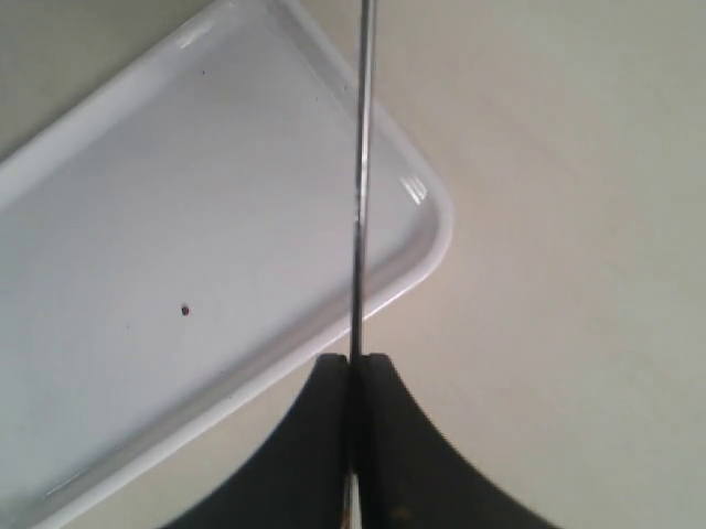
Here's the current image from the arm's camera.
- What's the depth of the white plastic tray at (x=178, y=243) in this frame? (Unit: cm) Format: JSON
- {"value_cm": 26.7}
